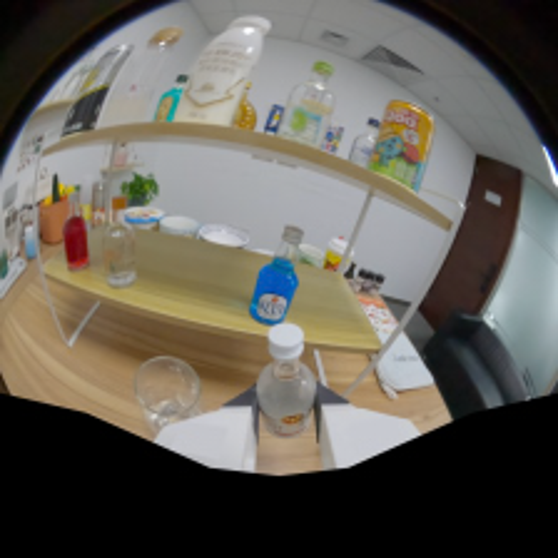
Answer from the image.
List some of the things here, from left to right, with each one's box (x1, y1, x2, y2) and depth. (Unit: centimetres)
empty clear glass bottle: [102, 212, 137, 286], 16.8 cm
green potted plant: [120, 172, 159, 207], 108.1 cm
clear drinking glass: [135, 356, 202, 436], 20.3 cm
white bowl: [159, 217, 199, 237], 56.9 cm
white bowl: [197, 224, 249, 247], 64.8 cm
blue liquid bottle: [249, 227, 304, 326], 19.8 cm
clear bottle with green cap: [277, 60, 336, 147], 12.9 cm
white bottle: [349, 120, 379, 169], 22.4 cm
yellow can: [369, 100, 433, 192], 13.4 cm

